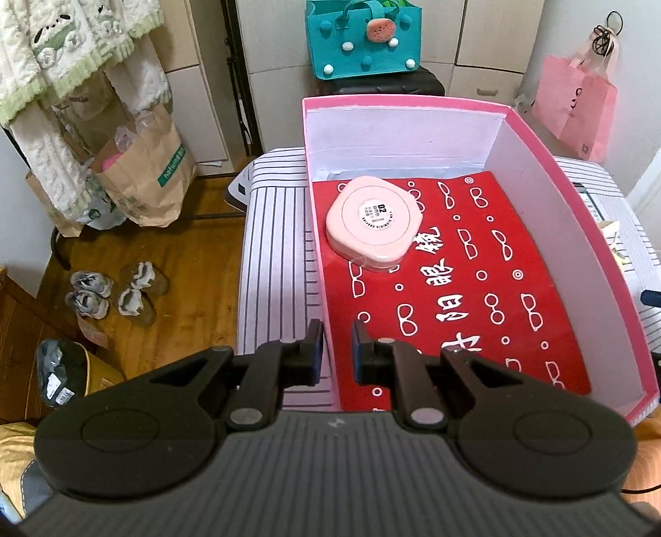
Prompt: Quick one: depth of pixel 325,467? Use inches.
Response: Approximately 1.8 inches

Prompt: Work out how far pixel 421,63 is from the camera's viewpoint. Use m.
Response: Approximately 0.891 meters

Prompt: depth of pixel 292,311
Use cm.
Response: Approximately 25.0 centimeters

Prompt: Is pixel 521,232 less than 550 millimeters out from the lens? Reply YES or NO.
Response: YES

